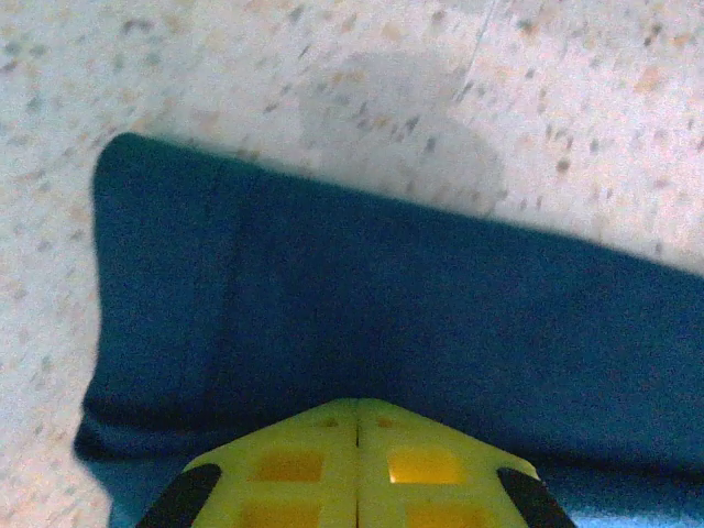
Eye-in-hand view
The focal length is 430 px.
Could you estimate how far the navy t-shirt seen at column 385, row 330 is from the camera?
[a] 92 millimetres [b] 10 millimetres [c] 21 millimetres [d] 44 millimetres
[a] 92 millimetres
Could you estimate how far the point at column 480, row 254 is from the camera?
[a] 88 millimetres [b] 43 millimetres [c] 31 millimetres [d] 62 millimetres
[a] 88 millimetres
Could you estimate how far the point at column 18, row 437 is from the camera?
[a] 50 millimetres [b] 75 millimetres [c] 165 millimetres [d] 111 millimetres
[d] 111 millimetres
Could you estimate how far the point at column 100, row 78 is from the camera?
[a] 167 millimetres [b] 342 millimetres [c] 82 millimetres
[c] 82 millimetres
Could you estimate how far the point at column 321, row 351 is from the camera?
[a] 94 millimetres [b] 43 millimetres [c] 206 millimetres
[a] 94 millimetres
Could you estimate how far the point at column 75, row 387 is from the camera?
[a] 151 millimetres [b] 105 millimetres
[b] 105 millimetres
